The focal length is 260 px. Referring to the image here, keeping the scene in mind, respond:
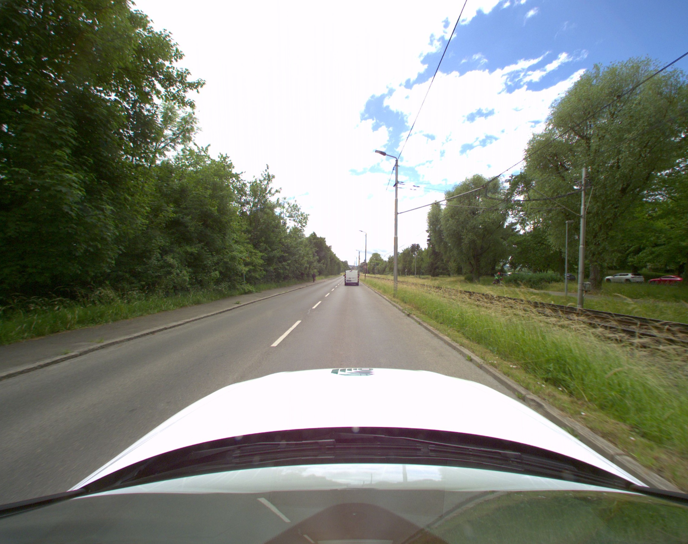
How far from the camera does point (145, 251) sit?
11130 millimetres

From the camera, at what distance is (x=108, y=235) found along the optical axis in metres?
7.17

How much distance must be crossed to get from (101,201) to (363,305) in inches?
388

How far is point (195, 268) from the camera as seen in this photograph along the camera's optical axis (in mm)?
13477

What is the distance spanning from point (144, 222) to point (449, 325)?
11.0m

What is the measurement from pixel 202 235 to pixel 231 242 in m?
2.21

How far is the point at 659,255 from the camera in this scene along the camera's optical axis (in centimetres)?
2248

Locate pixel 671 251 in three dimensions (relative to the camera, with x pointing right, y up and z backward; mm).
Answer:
(27598, 1618, -21990)

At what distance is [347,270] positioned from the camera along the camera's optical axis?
1279 inches

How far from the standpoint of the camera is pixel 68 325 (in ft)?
21.8

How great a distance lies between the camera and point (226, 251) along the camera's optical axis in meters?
15.5

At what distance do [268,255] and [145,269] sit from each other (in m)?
12.9

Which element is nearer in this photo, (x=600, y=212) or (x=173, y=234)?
(x=173, y=234)

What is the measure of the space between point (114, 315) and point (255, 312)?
4201 mm

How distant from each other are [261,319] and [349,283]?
941 inches

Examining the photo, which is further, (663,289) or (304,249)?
(304,249)

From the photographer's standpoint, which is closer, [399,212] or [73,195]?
[73,195]

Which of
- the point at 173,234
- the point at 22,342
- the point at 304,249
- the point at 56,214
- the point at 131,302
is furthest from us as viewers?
the point at 304,249

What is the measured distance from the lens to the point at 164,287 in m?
10.8

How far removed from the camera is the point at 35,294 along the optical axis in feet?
25.0

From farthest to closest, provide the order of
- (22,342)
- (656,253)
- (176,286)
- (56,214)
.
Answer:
1. (656,253)
2. (176,286)
3. (56,214)
4. (22,342)

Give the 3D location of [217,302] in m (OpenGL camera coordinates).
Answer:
(-6.36, -1.56, -12.50)

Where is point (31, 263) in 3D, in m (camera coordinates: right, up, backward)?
(-8.05, 0.16, -6.54)
